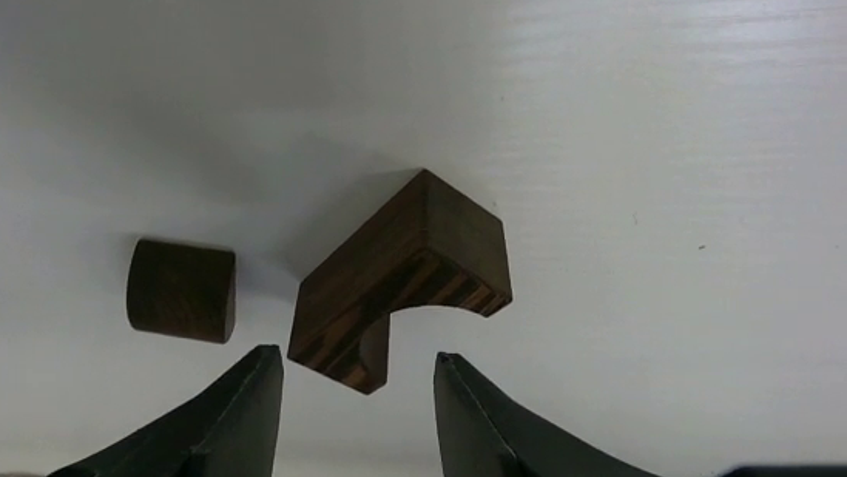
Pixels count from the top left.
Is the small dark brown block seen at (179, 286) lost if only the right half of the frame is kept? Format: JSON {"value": "yes"}
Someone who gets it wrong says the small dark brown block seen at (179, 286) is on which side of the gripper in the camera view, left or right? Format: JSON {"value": "right"}
